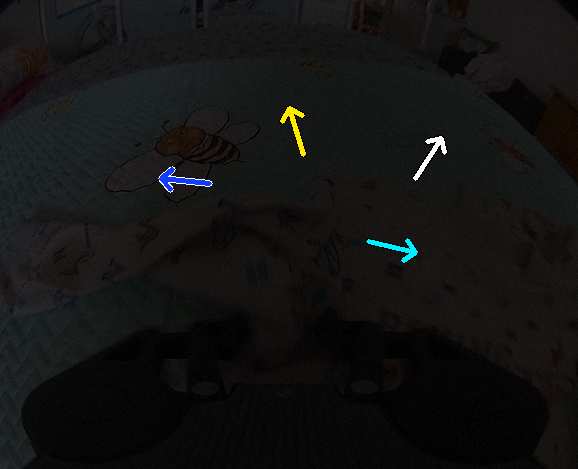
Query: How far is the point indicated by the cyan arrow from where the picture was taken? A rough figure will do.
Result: 7in
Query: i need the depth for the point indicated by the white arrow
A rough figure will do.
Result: 13in
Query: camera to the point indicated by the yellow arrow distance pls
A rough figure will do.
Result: 13in
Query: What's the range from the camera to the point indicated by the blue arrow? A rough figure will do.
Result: 9in
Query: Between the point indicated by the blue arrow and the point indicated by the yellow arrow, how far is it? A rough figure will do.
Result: 8in
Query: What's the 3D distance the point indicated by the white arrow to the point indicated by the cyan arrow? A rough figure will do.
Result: 11in
